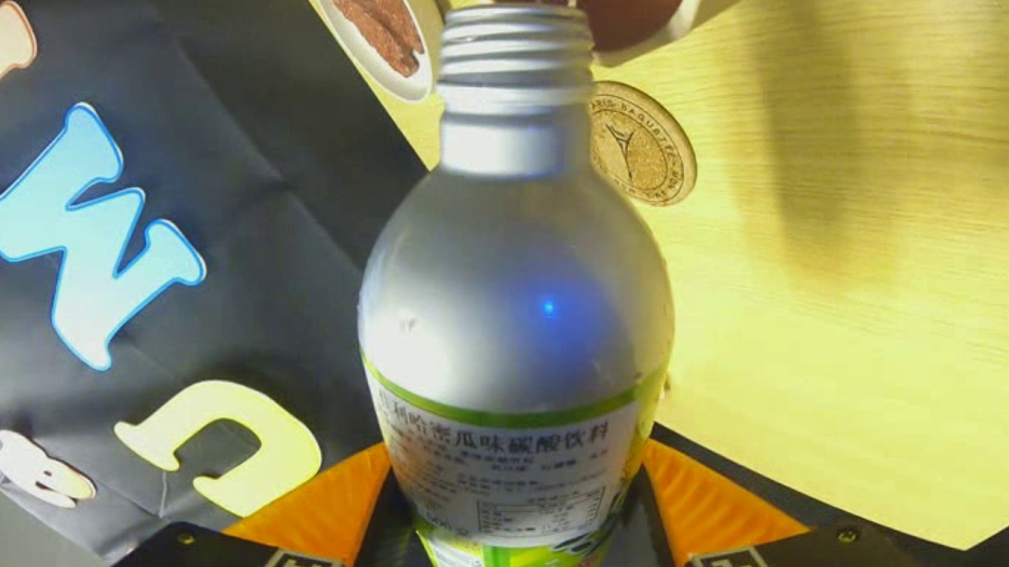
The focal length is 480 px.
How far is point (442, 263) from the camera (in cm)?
7.7
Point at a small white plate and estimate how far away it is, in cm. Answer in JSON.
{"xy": [409, 87], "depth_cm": 44.8}
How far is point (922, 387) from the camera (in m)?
0.23
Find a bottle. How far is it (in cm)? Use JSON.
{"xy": [514, 287], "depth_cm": 7.5}
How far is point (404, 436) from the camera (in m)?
0.09
